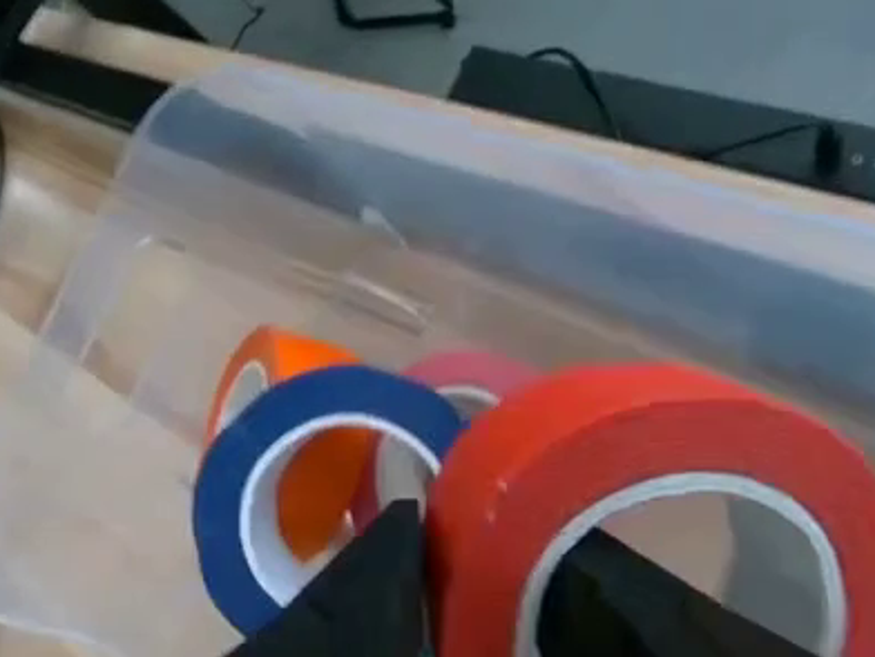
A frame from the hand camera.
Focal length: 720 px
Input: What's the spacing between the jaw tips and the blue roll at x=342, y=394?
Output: That's about 46mm.
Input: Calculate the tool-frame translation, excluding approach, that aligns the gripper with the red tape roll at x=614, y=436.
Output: It needs 13mm to the right and 22mm up.
